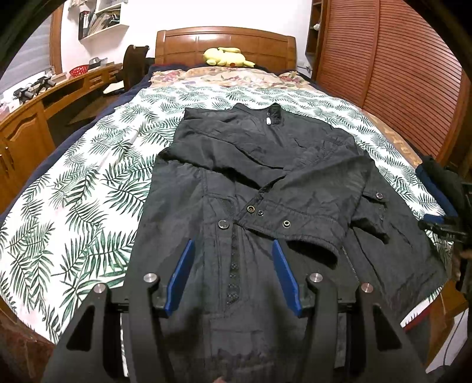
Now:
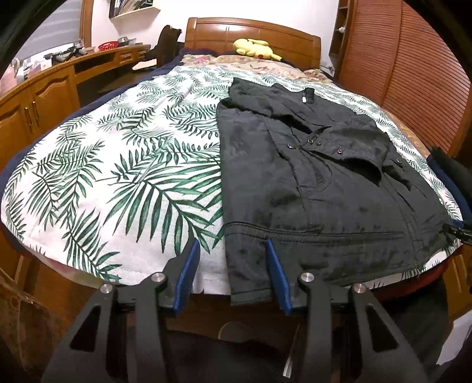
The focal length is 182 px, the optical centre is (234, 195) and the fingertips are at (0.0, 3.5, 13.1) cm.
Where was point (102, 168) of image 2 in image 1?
[53, 261]
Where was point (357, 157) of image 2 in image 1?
[306, 239]
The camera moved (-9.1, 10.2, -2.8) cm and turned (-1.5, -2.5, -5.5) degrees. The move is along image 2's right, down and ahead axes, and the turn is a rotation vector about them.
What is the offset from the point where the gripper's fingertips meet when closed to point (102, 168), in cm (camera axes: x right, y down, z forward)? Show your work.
In image 1: (53, 261)
Lens distortion: too large to triangulate
Estimated depth: about 18.9 cm
Right of the camera: about -17.2 cm
Down from the camera: about -3.5 cm
Offset = (right, down, depth) - fingertips = (-17.2, -3.5, 18.9) - (0.0, 3.5, 13.1) = (-17.2, -7.0, 5.8) cm
Between the fingers? no
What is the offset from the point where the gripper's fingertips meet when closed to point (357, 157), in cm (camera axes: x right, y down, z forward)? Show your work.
In image 1: (306, 239)
Lens distortion: too large to triangulate
Estimated depth: about 20.4 cm
Right of the camera: about 17.0 cm
Down from the camera: about -5.3 cm
Offset = (right, down, depth) - fingertips = (17.0, -5.3, 20.4) - (0.0, 3.5, 13.1) = (17.0, -8.8, 7.3) cm
Between the fingers? no
